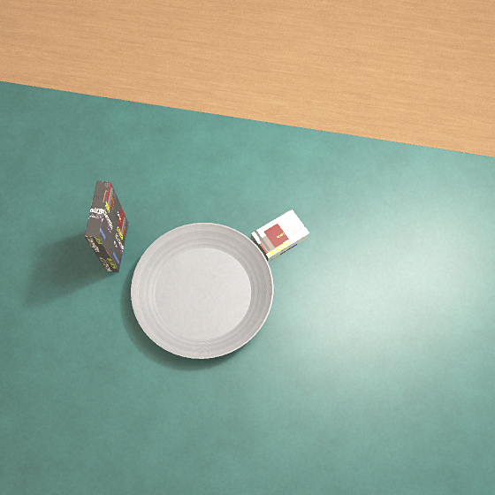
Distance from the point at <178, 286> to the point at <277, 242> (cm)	17
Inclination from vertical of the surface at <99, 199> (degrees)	90
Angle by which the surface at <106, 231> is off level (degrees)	90
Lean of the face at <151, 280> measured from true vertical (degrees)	56
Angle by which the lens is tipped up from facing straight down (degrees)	22
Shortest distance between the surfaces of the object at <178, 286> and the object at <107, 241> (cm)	3
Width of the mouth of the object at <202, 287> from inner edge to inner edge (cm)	22
